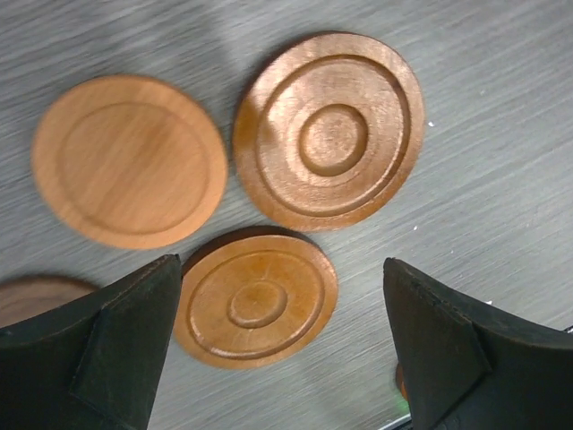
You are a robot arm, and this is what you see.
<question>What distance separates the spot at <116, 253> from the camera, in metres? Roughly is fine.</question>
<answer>It's 0.22 metres away.</answer>
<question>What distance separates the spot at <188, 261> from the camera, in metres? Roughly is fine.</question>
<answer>It's 0.23 metres away.</answer>
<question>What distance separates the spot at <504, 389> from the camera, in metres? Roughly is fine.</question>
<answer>It's 0.07 metres away.</answer>
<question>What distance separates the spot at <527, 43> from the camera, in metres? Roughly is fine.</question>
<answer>It's 0.22 metres away.</answer>
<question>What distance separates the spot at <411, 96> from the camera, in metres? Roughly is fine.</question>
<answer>It's 0.21 metres away.</answer>
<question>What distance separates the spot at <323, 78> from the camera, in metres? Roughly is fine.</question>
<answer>It's 0.19 metres away.</answer>
